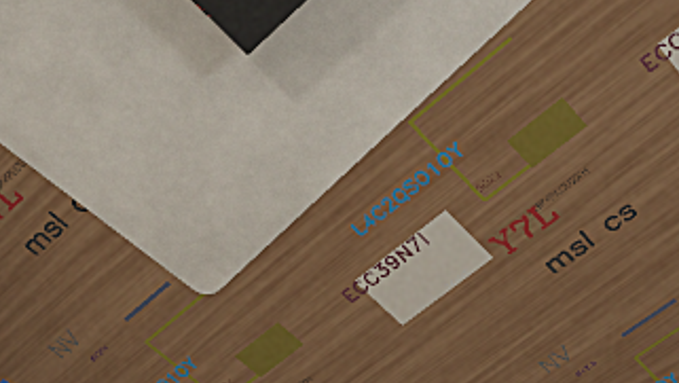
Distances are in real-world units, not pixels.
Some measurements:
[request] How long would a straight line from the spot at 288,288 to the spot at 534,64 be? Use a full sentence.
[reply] Between the spot at 288,288 and the spot at 534,64, the distance is 166 millimeters.
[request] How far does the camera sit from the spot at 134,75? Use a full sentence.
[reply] From the viewpoint of this photo, the spot at 134,75 is 430 millimeters away.
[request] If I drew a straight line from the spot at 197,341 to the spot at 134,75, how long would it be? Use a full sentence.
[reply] distance from the spot at 197,341 to the spot at 134,75 is roughly 149 millimeters
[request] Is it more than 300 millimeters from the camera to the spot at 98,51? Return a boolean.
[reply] true
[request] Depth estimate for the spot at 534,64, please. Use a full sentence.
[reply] The photo places the spot at 534,64 at a depth of 425 millimeters.
